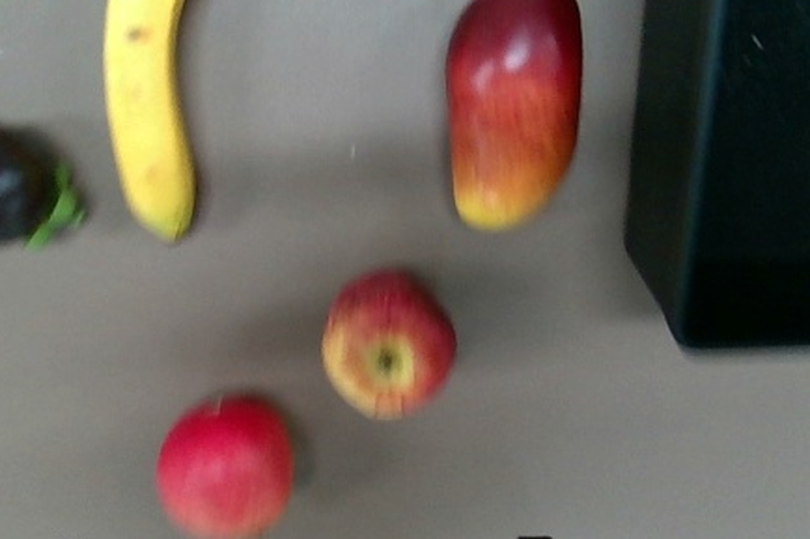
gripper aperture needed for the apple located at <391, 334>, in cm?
7.1 cm.
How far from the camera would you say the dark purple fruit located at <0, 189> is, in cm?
34.5 cm.
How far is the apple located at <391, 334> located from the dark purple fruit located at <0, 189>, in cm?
20.1 cm.
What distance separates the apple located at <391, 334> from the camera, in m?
0.361 m.
